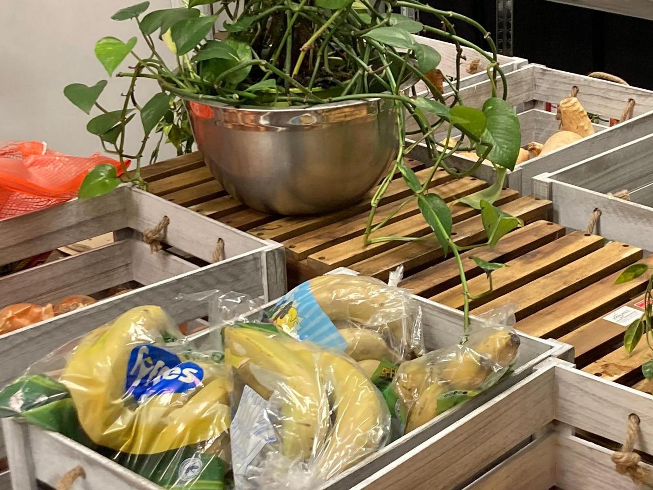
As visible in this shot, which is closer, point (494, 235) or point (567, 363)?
point (567, 363)

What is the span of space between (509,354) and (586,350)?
221 millimetres

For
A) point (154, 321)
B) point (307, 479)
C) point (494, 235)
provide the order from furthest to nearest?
point (494, 235) → point (154, 321) → point (307, 479)

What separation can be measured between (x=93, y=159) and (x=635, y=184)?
773 millimetres

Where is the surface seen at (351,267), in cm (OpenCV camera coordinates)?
(3, 3, 163)

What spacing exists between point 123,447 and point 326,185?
620 mm

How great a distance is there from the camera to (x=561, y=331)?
4.91 feet

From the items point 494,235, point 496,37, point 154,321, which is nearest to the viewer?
point 154,321

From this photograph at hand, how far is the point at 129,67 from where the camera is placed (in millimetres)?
4196

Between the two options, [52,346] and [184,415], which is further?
[52,346]

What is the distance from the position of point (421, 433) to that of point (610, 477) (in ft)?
0.69

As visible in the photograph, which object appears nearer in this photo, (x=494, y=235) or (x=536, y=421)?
(x=536, y=421)

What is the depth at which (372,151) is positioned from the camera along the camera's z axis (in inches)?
67.6

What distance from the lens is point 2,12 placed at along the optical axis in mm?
4187

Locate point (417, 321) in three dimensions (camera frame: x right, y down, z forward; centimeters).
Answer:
(10, 8, 138)

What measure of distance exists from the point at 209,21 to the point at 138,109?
0.21 metres

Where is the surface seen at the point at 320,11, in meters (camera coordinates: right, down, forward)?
(-0.01, -0.29, 1.70)

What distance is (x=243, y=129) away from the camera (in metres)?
1.67

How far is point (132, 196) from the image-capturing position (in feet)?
5.94

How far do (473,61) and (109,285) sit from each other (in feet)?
3.12

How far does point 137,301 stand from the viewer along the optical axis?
147 cm

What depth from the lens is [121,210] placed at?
71.6 inches

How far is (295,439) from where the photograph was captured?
3.67ft
